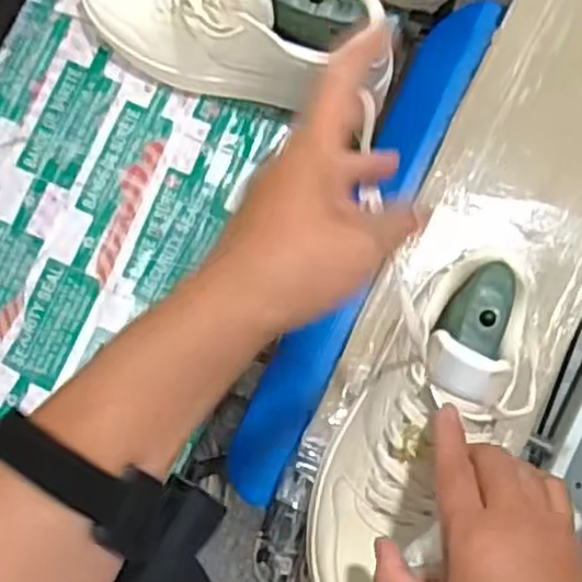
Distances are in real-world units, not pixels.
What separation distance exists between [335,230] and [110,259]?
39.6 cm

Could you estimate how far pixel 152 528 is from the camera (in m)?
0.364

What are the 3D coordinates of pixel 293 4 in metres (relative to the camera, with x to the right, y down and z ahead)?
(0.003, -0.213, 0.640)

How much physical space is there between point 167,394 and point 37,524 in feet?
0.250

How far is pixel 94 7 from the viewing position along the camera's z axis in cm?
73.4

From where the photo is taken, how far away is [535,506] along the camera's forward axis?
42.9cm

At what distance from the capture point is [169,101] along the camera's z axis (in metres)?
0.756

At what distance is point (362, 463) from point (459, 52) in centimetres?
40.6

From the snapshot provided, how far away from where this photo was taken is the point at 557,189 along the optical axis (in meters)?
0.652

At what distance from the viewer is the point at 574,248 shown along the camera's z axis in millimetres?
638

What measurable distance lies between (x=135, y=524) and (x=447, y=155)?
428mm

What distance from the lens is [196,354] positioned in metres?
0.348

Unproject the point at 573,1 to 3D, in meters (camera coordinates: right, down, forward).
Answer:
(0.231, -0.231, 0.677)

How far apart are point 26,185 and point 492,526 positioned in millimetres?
528

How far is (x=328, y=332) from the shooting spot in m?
0.696

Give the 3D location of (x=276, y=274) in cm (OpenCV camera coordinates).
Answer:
(-0.6, -0.6, 36.2)

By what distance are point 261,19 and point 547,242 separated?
282 millimetres

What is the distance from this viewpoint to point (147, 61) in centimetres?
73.7
